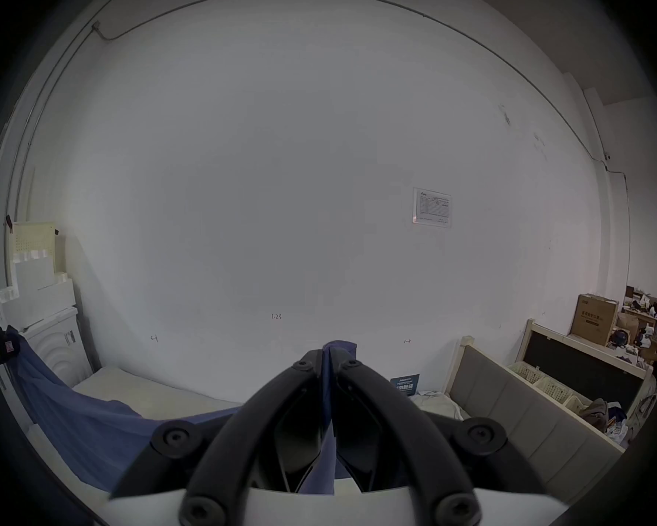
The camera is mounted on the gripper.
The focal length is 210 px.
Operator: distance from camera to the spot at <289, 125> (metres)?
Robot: 0.748 m
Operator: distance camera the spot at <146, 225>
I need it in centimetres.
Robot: 70.5 cm
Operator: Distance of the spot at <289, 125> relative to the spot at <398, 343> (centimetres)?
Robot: 109.1 cm
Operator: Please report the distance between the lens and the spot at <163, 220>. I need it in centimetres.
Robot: 71.8 cm
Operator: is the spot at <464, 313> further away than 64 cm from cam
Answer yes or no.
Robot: yes
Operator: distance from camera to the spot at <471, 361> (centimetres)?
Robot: 81.0 cm
